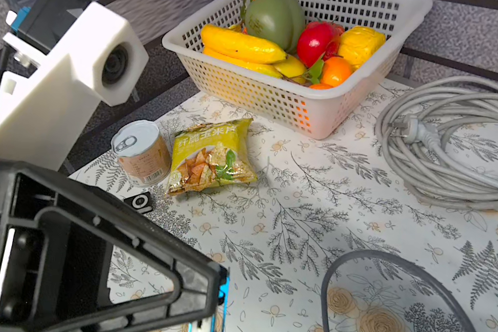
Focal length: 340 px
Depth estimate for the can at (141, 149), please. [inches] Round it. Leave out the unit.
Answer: 19
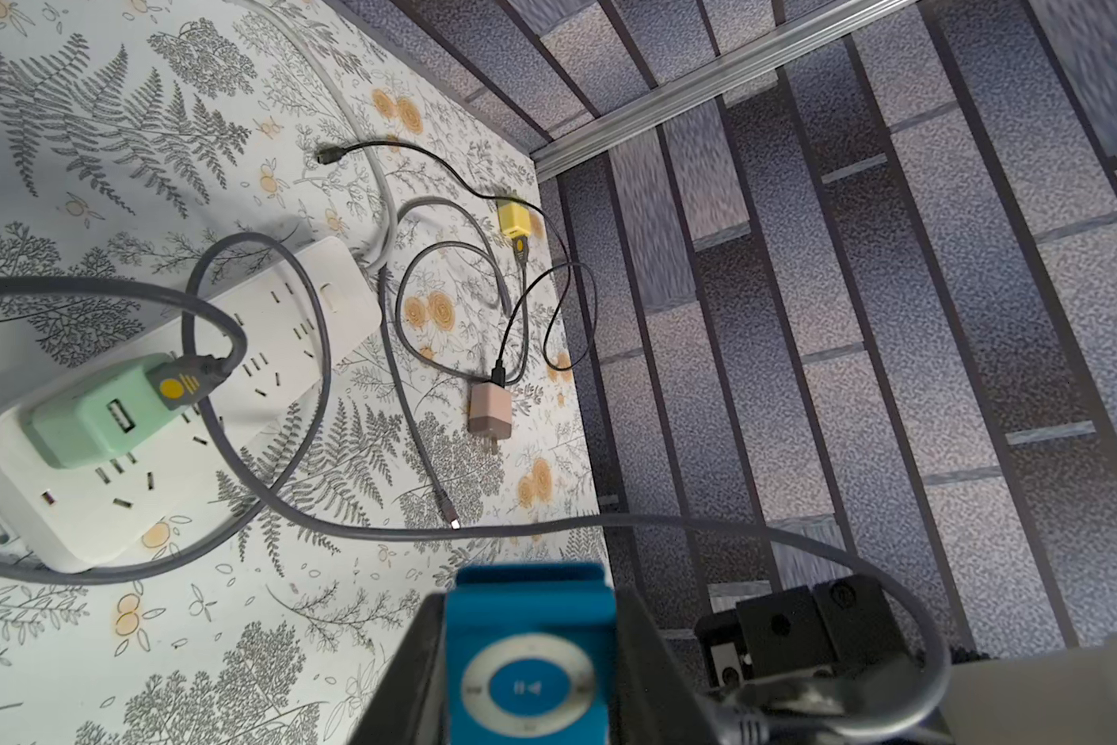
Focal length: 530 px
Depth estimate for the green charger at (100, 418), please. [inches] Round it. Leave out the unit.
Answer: 8
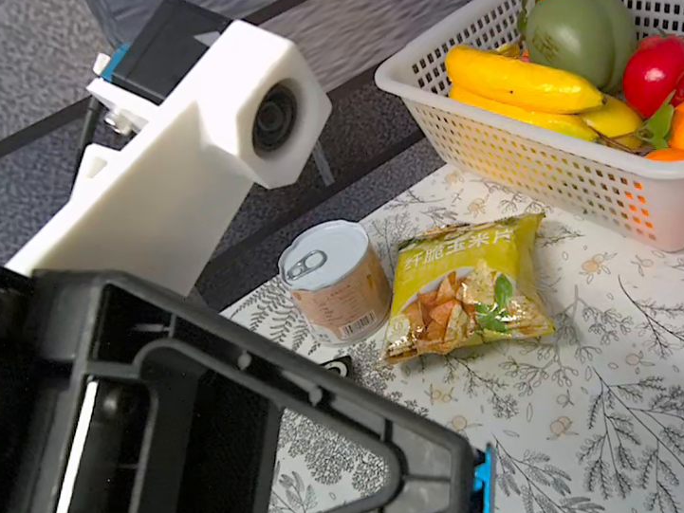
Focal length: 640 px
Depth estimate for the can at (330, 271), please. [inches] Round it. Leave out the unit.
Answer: 19
